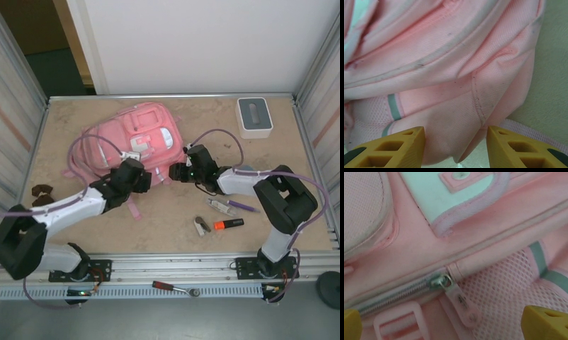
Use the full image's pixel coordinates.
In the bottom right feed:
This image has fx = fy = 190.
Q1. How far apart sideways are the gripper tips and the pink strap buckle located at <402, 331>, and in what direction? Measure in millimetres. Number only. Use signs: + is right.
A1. -24

